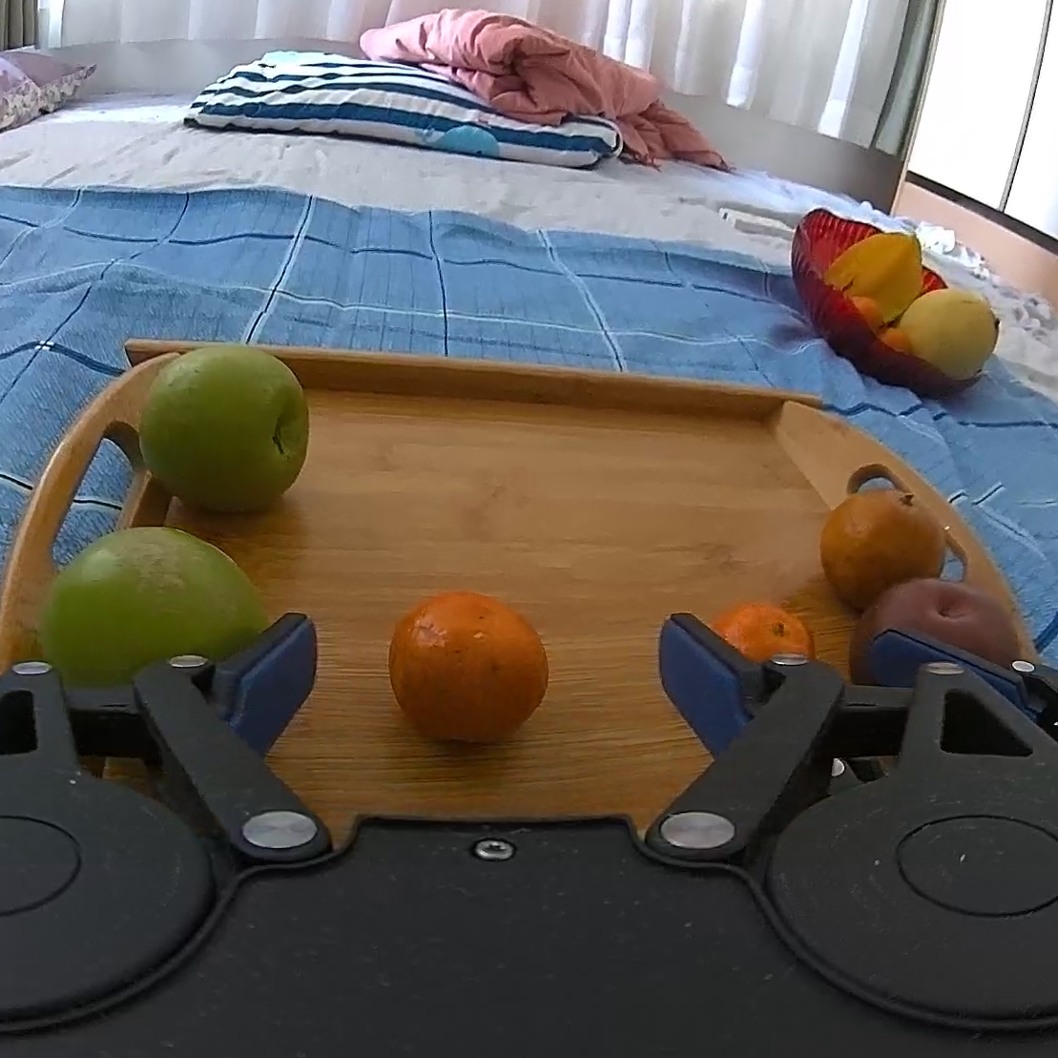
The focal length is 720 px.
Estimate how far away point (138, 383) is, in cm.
26.5
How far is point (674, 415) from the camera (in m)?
0.370
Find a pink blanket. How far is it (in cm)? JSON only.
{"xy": [520, 67], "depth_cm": 101.5}
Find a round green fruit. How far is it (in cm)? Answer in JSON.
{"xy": [143, 597], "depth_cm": 13.9}
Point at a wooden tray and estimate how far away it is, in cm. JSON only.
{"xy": [610, 507], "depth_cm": 29.1}
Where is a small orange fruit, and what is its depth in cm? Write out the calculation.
Location: (466, 661)
Edge pixels: (389, 666), (548, 666)
Size in the image = 548 - 389 = 159 px
Actual size ≈ 4.1 cm
Distance = focal length · actual size / size in the image = 720 · 4.1 / 159 = 18.6 cm
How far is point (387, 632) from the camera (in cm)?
21.6
